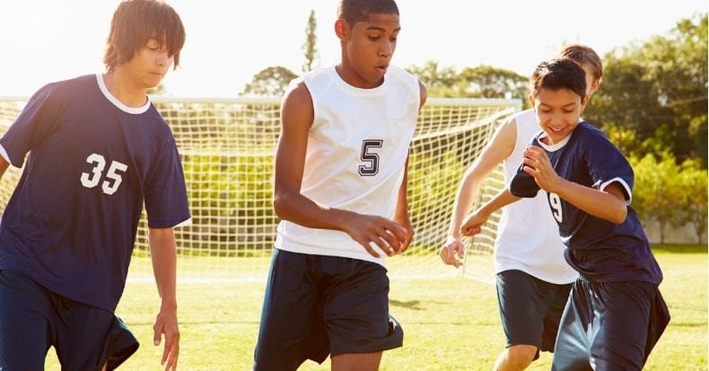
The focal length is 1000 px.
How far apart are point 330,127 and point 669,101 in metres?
53.8

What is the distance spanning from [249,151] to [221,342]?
668 cm

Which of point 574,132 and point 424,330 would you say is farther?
point 424,330

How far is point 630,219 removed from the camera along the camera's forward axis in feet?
13.7

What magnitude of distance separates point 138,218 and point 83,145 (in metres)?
0.42

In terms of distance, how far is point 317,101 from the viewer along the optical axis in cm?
406

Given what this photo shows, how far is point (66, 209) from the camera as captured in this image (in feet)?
12.5

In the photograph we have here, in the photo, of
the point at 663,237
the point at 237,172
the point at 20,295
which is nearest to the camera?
the point at 20,295

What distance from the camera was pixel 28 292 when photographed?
3721 mm

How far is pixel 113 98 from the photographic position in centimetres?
391

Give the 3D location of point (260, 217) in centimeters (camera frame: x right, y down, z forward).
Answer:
(-133, 46, 1419)

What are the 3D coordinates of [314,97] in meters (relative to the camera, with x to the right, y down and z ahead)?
(-0.16, -0.36, 4.06)

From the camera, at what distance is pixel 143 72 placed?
388 cm

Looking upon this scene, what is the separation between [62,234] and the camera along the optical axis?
3822 mm

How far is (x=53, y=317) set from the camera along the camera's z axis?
149 inches

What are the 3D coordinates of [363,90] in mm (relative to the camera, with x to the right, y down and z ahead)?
(36, -397, 4168)

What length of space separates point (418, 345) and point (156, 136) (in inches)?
204

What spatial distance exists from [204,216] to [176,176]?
10.1 metres

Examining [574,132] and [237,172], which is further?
[237,172]

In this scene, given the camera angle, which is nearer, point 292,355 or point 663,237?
point 292,355

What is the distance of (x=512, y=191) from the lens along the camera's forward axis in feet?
14.9

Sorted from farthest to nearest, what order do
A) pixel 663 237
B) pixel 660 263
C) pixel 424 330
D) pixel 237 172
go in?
pixel 663 237 > pixel 660 263 > pixel 237 172 > pixel 424 330

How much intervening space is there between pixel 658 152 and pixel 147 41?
161ft
